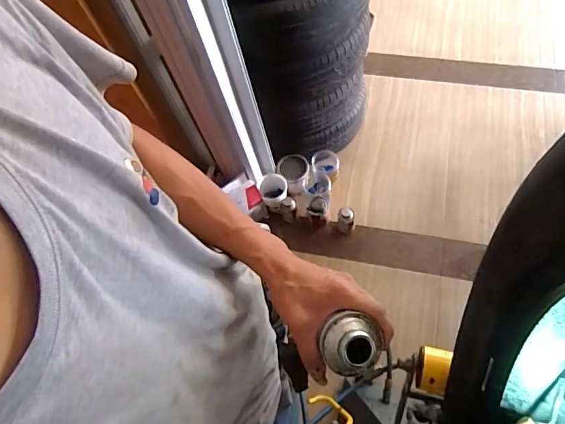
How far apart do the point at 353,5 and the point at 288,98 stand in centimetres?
33.7

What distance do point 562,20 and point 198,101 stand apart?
2.031 metres

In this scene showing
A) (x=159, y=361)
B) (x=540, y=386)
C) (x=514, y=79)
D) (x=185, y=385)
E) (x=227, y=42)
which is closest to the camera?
(x=159, y=361)

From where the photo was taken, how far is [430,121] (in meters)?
1.791

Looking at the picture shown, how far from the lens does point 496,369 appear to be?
0.393 metres

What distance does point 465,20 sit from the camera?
203.6cm

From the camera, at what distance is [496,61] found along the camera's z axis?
1.931m

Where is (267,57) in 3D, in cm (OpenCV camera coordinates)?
(-4.1, -45.9, 122.5)

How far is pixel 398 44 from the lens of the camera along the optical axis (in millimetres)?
2039

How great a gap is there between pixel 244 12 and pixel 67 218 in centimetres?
102.2

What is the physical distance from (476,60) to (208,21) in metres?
1.499

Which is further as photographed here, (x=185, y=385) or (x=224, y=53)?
(x=224, y=53)

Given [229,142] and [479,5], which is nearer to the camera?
[229,142]

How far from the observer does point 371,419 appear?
3.511 ft

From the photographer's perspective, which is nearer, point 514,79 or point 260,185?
point 260,185

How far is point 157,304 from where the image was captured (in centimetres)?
31.9

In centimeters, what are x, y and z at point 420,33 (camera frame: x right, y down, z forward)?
(71.9, -92.6, 207.1)

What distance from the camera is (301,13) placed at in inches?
44.33

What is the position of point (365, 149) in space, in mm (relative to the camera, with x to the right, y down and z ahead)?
(367, -276, 1771)

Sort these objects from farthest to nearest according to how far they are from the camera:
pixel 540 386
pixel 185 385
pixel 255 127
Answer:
pixel 255 127
pixel 540 386
pixel 185 385

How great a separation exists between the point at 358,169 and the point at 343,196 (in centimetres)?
14.1

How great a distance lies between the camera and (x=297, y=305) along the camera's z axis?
0.434 meters

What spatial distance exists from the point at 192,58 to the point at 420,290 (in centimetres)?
107.4
